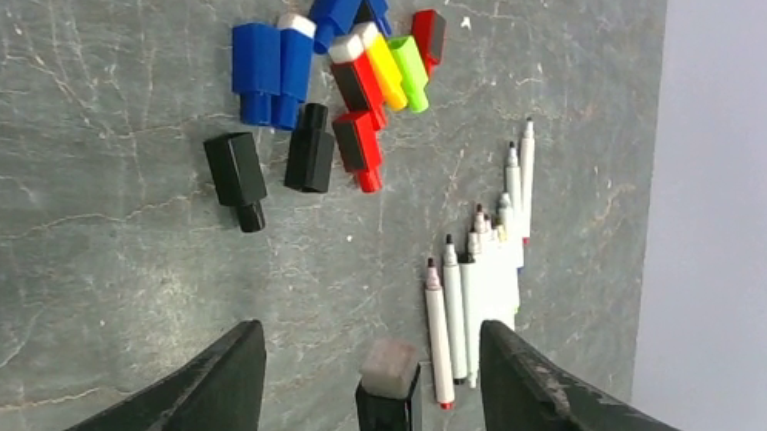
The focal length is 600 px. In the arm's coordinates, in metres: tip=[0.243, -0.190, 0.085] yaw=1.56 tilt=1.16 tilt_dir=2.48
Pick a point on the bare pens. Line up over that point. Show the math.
Bare pens: at (478, 287)
Where the gripper would land: (177, 306)
Offset right in the image ≈ 0.197 m
Offset up in the image ≈ -0.012 m, ignoring height (the point only appears above the landing spot because of the viewpoint)
Image right, in the arm's axes = (cos(yaw), sin(yaw)) = (cos(1.56), sin(1.56)) = (0.011, 1.000)
Image up, in the arm's axes = (-sin(yaw), cos(yaw)) = (-1.000, 0.011)
Move = offset right × image right + offset up × image up = 0.197 × (0.011, 1.000) + (-0.012) × (-1.000, 0.011) = (0.014, 0.197) m
New position = tip + move = (0.243, -0.190) + (0.014, 0.197) = (0.257, 0.007) m
Distance to move = √(0.014² + 0.197²) = 0.197 m
Lined up before moving (within 0.02 m)? 0.197 ≥ 0.02, so no
